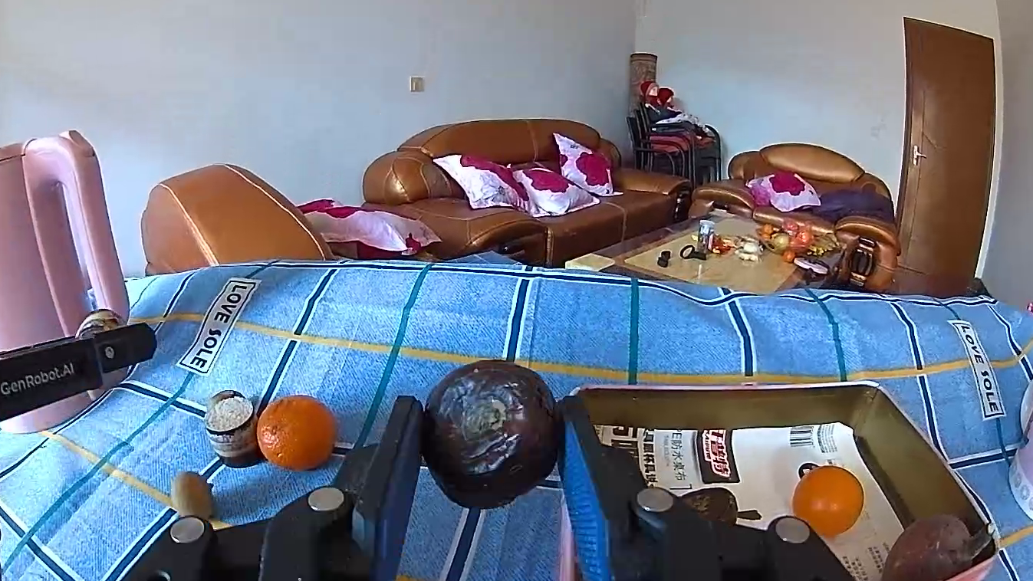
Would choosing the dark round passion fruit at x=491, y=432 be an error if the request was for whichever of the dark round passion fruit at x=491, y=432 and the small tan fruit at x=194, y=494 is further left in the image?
Yes.
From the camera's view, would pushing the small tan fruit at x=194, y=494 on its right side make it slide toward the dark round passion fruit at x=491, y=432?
No.
